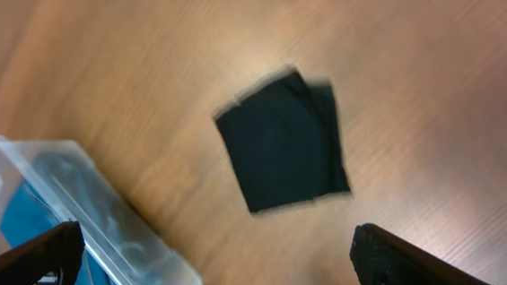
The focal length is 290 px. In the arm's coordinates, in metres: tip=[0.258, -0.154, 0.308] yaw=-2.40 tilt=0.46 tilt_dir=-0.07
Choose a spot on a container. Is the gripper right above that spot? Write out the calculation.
Container: pixel (49, 165)
Going straight down, the gripper lands at: (294, 135)
Offset right in the picture ~ -0.344 m
Offset up in the picture ~ -0.051 m
Picture right, in the arm's axes = (cos(yaw), sin(yaw)) = (cos(-2.40), sin(-2.40)) = (-0.737, -0.675)
Picture up, in the arm's axes = (-sin(yaw), cos(yaw)) = (0.675, -0.737)
Move = offset right * picture right + offset up * picture up = -0.344 * (-0.737, -0.675) + (-0.051) * (0.675, -0.737) = (0.219, 0.270) m
Goal = tip + move = (0.258, -0.154) + (0.219, 0.270) = (0.477, 0.116) m
Distance to move = sqrt(0.219**2 + 0.270**2) = 0.348 m
Lined up (within 0.02 m)? 0.348 >= 0.02, so no
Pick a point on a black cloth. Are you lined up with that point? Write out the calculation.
Black cloth: pixel (278, 129)
Going straight down, the gripper lands at: (294, 135)
Offset right in the picture ~ -0.020 m
Offset up in the picture ~ 0.008 m
Picture right, in the arm's axes = (cos(yaw), sin(yaw)) = (cos(-2.40), sin(-2.40)) = (-0.737, -0.675)
Picture up, in the arm's axes = (-sin(yaw), cos(yaw)) = (0.675, -0.737)
Move = offset right * picture right + offset up * picture up = -0.020 * (-0.737, -0.675) + 0.008 * (0.675, -0.737) = (0.020, 0.008) m
Goal = tip + move = (0.258, -0.154) + (0.020, 0.008) = (0.278, -0.146) m
Distance to move = sqrt(0.020**2 + 0.008**2) = 0.022 m
Lined up (within 0.02 m)? 0.022 >= 0.02, so no
